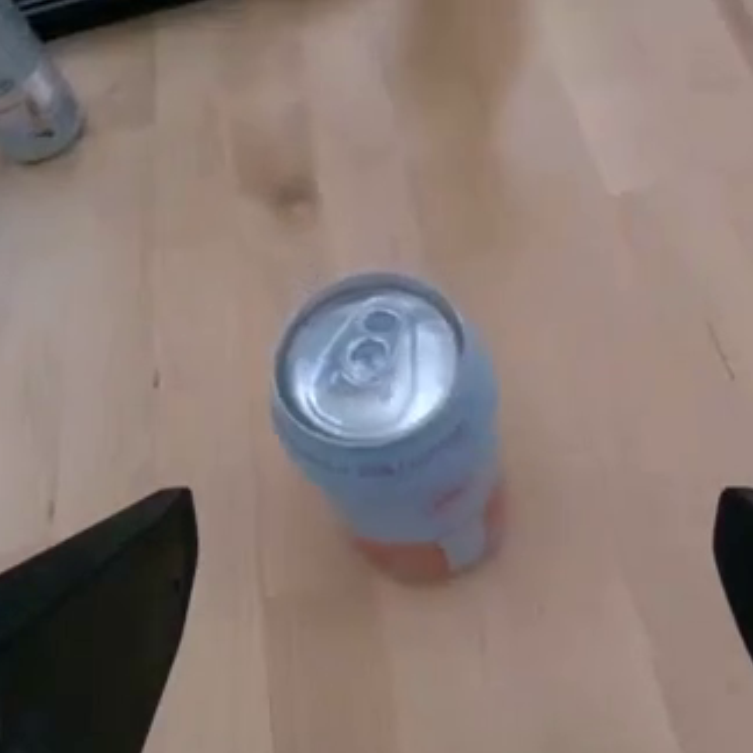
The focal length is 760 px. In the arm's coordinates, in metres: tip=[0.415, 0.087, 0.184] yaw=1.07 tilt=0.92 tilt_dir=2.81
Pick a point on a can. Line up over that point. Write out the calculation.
Can: at (382, 375)
Where the gripper would land: (535, 726)
Offset right in the image: about -0.028 m
Offset up in the image: about 0.071 m
Image right, in the arm's axes = (cos(yaw), sin(yaw)) = (cos(1.07), sin(1.07)) = (0.480, 0.877)
Image up, in the arm's axes = (-sin(yaw), cos(yaw)) = (-0.877, 0.480)
Move = offset right * image right + offset up * image up = -0.028 * (0.480, 0.877) + 0.071 * (-0.877, 0.480) = (-0.076, 0.010) m
New position = tip + move = (0.415, 0.087) + (-0.076, 0.010) = (0.339, 0.097) m
Length of the move = sqrt((-0.076)^2 + 0.010^2) = 0.077 m
Lined up to begin with (within 0.02 m)? 0.077 >= 0.02, so no
